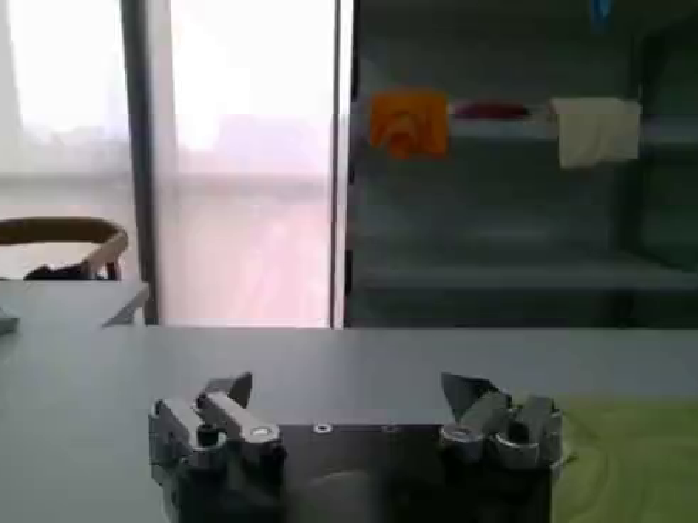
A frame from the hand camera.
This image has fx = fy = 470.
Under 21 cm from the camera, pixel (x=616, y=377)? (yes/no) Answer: no
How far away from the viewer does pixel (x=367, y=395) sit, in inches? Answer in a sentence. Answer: The camera sees pixel (x=367, y=395) at a depth of 18.0 in.
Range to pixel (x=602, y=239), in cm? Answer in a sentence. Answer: The range from the camera to pixel (x=602, y=239) is 159.7 cm.
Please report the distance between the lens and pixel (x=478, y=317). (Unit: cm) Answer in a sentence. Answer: Along the camera's viewing axis, pixel (x=478, y=317) is 158.8 cm out.
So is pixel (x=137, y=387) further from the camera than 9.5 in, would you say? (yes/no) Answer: yes
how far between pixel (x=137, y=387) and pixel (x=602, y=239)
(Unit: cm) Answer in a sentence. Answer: Measured in 3D, the distance from pixel (x=137, y=387) to pixel (x=602, y=239) is 156.2 cm.
